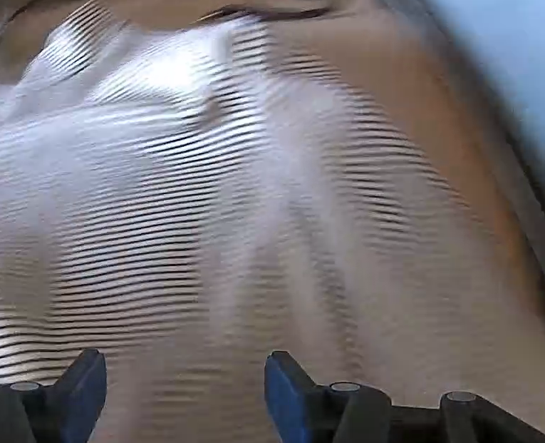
Input: Checking: how far is the point at column 239, row 429 from my camera right now? Round it. Use a full sentence.
Output: The camera is separated from the point at column 239, row 429 by 16 centimetres.
Input: i need the depth for the point at column 504, row 392
Round it. Use a full sentence.
Output: The distance from the camera to the point at column 504, row 392 is 17 centimetres.
Input: How much extra distance from the camera does the point at column 172, row 399 have compared with the point at column 345, row 412? Round it. Use a full sentence.
Output: Behind the point at column 345, row 412, at a greater camera distance, sits the point at column 172, row 399, by 8 centimetres.
Input: What distance separates the point at column 172, row 399 from the point at column 329, row 201? Round it. Use a full sentence.
Output: Measured in 3D, the distance from the point at column 172, row 399 to the point at column 329, row 201 is 9 centimetres.
Input: How long would a straight line from the point at column 348, row 176 to the point at column 538, row 321 be? Round it. Reply in plain English.
Output: Straight-line distance, the point at column 348, row 176 to the point at column 538, row 321: 10 centimetres.
Input: Please report the distance between the lens and the point at column 348, row 176. Round it. Use a full sentence.
Output: From the lens, the point at column 348, row 176 is about 21 centimetres away.
Input: Could you estimate how far the point at column 329, row 201 is from the camera? Round it. Use a full sentence.
Output: The camera depth at the point at column 329, row 201 is 21 centimetres.
Input: Please report the distance between the lens and the point at column 538, row 321. Round it. Use a full sentence.
Output: The point at column 538, row 321 has a depth from the camera of 19 centimetres.
